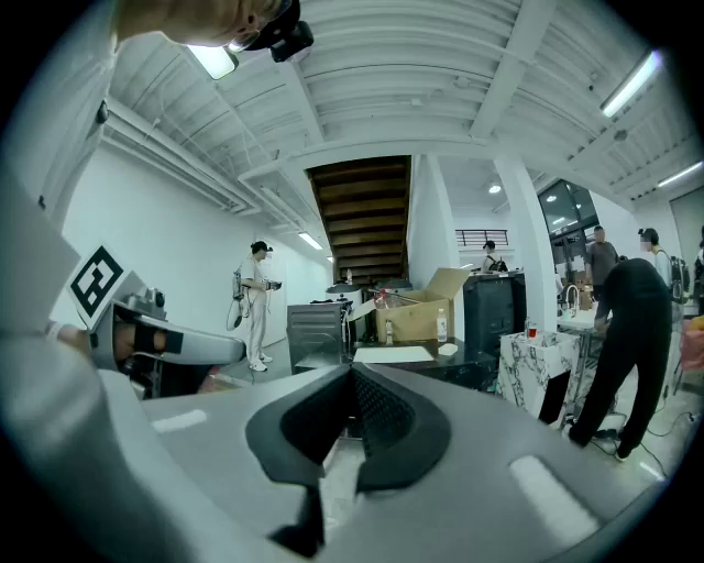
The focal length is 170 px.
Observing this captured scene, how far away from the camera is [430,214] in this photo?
1.705 meters

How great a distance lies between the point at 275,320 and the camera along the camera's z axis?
3.164 metres

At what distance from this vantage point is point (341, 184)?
6.655 feet

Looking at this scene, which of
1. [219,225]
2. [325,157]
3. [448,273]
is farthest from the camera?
[219,225]

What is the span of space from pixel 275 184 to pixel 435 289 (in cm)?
246.7

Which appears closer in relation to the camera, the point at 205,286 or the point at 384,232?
the point at 205,286

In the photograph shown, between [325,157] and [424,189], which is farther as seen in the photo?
[424,189]

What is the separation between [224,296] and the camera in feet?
6.601

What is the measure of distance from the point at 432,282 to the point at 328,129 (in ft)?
6.326

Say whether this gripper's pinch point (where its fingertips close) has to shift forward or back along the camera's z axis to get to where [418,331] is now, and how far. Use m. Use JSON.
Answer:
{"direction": "forward", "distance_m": 1.041}

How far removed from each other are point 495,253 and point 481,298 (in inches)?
76.31

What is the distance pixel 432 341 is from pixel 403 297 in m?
0.547

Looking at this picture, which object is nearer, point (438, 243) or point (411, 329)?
point (411, 329)

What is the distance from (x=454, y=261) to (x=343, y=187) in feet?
5.344

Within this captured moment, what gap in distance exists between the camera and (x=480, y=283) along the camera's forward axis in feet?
4.352

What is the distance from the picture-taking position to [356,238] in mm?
2655

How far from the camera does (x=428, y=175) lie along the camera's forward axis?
154.9 centimetres

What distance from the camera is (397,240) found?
2.645 m

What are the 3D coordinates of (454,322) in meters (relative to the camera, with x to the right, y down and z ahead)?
(0.894, 0.353, 1.292)

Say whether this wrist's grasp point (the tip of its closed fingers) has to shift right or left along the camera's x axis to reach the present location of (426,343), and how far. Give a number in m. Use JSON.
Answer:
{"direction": "right", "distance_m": 0.518}

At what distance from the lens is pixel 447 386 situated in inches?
2.65

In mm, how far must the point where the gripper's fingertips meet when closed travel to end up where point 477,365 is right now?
875

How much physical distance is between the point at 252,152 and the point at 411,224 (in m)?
2.492

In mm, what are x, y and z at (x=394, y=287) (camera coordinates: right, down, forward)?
(567, 73, 2181)

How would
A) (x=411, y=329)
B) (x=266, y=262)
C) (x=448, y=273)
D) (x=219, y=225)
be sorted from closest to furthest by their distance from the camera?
1. (x=411, y=329)
2. (x=448, y=273)
3. (x=219, y=225)
4. (x=266, y=262)

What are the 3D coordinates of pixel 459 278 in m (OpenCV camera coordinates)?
(0.810, -0.026, 1.131)

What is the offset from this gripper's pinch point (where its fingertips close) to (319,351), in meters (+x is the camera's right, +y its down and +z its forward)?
(-0.202, 0.395, 0.913)
